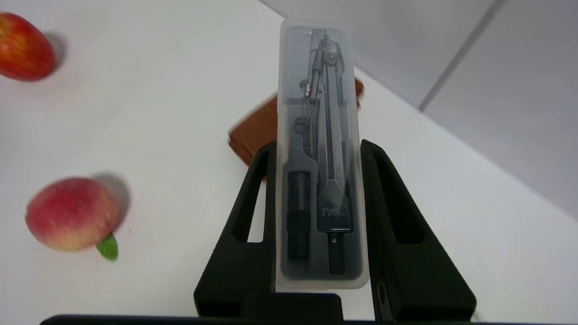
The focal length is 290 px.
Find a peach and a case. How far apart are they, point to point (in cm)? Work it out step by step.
Peach: at (73, 218), depth ~ 27.8 cm
Case: at (322, 242), depth ~ 8.4 cm
Offset in the image plane ~ 22.0 cm
Depth offset = 27.8 - 8.4 = 19.4 cm
Distance = sqrt(offset in the image plane**2 + depth offset**2) = sqrt(22.0**2 + 19.4**2) = 29.3 cm
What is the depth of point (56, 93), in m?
0.416
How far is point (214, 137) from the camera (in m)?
0.401
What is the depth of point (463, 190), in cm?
38.8
